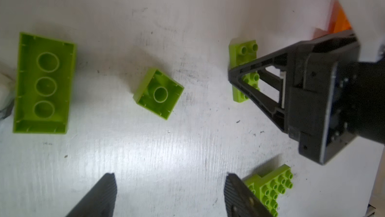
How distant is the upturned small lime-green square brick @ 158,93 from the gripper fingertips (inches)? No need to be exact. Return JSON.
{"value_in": 3}

